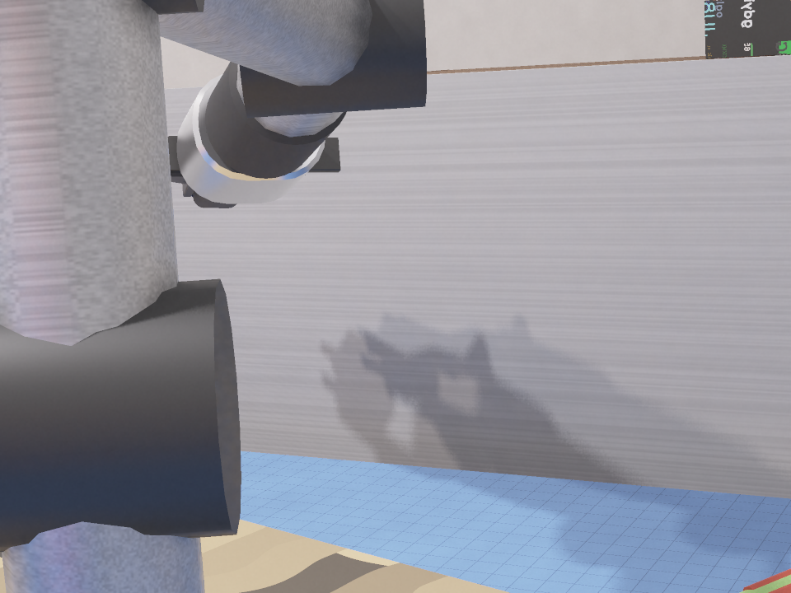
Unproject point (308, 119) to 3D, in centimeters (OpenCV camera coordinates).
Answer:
(-3.9, -7.9, 63.2)

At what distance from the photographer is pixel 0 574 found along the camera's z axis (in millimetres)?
732

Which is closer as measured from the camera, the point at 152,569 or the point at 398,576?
the point at 152,569

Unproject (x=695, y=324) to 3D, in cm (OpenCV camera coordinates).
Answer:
(18.0, 1.7, 84.5)

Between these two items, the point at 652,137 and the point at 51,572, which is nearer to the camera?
the point at 51,572

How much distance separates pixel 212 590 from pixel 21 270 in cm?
36.7

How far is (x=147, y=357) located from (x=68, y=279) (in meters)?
0.028

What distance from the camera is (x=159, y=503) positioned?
0.357 m

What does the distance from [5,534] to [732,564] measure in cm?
42.7

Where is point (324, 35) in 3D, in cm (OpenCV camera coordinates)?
(-2.6, -9.7, 52.2)

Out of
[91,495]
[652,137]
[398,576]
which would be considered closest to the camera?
[91,495]

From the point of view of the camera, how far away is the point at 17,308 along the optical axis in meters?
0.357

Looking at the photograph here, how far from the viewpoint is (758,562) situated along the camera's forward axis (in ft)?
2.265

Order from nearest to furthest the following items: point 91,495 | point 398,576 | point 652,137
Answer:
point 91,495 < point 398,576 < point 652,137

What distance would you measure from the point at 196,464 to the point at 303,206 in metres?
0.611

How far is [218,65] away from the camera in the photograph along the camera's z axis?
2.848m

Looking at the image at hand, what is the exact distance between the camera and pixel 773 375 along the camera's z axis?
829mm

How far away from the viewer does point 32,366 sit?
35.3 centimetres

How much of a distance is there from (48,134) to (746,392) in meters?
0.577

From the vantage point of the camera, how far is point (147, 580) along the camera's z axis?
14.53 inches

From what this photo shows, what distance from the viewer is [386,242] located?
930 mm

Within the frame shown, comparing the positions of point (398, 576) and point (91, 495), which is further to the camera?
point (398, 576)

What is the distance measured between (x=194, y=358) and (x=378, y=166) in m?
0.579
